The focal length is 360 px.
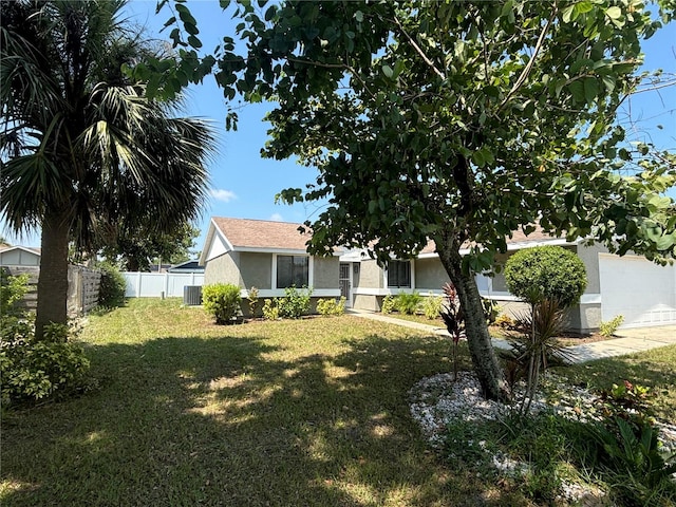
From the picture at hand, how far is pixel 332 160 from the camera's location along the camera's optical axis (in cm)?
318

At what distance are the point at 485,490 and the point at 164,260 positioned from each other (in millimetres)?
44320

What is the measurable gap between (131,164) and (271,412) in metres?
4.06

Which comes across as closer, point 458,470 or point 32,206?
point 458,470

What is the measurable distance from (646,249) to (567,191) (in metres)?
0.97

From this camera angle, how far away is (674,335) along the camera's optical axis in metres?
10.6

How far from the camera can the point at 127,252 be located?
31.7m

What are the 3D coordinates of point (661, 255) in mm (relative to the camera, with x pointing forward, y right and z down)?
(3656, 3325, 16)

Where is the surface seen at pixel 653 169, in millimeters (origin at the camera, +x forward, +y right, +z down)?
(3646, 3230, -860)

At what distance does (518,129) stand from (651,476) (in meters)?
3.31

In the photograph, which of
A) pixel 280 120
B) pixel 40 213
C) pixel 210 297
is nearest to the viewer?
pixel 280 120

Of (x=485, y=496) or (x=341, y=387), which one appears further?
(x=341, y=387)

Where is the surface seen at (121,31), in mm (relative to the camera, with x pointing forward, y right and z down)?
(5496, -3335, -3433)

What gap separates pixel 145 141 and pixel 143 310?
43.4 feet

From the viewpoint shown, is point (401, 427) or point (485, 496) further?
point (401, 427)

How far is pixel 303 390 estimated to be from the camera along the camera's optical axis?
219 inches

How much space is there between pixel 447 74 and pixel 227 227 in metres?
13.5

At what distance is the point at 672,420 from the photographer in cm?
448

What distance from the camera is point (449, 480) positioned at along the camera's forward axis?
10.7 feet

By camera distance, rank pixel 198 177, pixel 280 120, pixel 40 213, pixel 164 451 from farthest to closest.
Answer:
pixel 198 177, pixel 40 213, pixel 280 120, pixel 164 451

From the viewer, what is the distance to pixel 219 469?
11.1 ft

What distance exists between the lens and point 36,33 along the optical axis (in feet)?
16.5

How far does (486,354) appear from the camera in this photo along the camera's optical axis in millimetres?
4820
